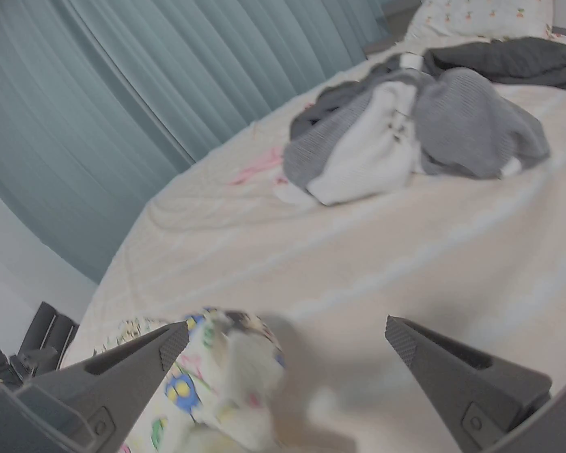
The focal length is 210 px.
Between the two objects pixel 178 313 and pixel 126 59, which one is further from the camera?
pixel 126 59

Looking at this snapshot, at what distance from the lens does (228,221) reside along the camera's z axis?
1.165 ft

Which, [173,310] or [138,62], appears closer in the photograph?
[173,310]

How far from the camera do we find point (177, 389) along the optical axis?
0.137 metres

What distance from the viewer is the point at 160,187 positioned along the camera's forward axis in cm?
128.6

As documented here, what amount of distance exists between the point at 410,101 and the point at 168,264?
1.534ft

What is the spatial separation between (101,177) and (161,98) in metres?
0.702

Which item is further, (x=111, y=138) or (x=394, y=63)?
(x=111, y=138)

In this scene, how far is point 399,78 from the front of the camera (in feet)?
0.579

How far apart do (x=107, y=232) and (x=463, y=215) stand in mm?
1992

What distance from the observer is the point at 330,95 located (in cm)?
32.5

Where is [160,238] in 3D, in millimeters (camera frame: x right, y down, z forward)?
(-326, 34, 511)

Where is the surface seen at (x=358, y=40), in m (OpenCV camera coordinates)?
(0.496, -1.194, 1.025)

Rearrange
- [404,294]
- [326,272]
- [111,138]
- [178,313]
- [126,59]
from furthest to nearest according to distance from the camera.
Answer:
[111,138] → [126,59] → [178,313] → [326,272] → [404,294]

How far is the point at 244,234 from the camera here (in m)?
0.299

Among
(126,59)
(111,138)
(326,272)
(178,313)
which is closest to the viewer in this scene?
(326,272)

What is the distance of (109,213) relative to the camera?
1.301 metres

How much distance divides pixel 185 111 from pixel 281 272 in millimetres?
1237

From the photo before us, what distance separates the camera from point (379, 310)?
0.467ft

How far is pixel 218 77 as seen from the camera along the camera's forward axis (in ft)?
3.242

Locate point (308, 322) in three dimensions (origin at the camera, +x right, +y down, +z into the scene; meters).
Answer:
(0.021, 0.080, 0.167)

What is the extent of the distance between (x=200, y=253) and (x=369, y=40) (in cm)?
161.2

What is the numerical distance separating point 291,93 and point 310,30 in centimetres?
40.3
